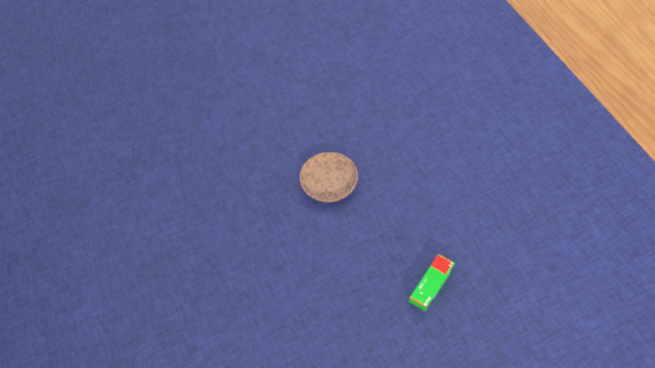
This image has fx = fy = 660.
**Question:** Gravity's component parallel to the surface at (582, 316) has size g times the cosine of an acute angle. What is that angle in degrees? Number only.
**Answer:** 90

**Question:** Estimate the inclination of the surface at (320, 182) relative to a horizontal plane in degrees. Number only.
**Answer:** 0

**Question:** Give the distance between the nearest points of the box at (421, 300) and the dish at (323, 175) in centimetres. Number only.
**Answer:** 12

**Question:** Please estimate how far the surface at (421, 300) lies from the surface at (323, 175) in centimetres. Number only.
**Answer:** 19

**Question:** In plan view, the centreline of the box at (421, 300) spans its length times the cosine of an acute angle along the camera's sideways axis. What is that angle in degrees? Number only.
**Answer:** 55

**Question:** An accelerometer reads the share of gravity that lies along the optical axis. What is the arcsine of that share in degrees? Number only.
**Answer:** 58

